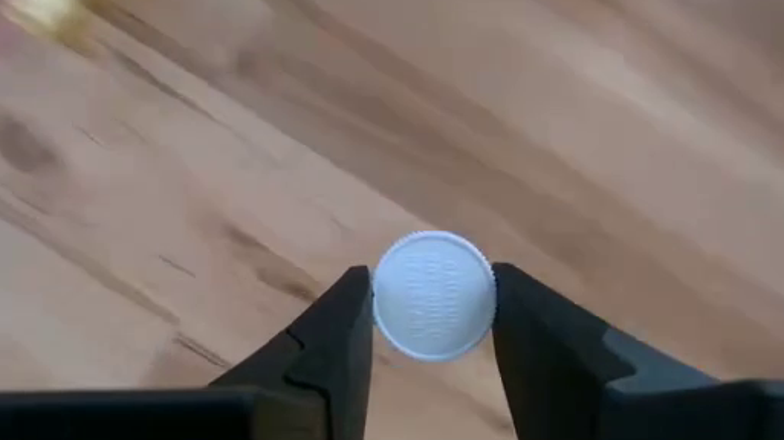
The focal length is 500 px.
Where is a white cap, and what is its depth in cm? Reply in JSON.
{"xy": [434, 300], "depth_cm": 10.0}
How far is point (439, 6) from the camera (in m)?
0.210
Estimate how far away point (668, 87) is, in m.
0.206
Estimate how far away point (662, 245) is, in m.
0.201
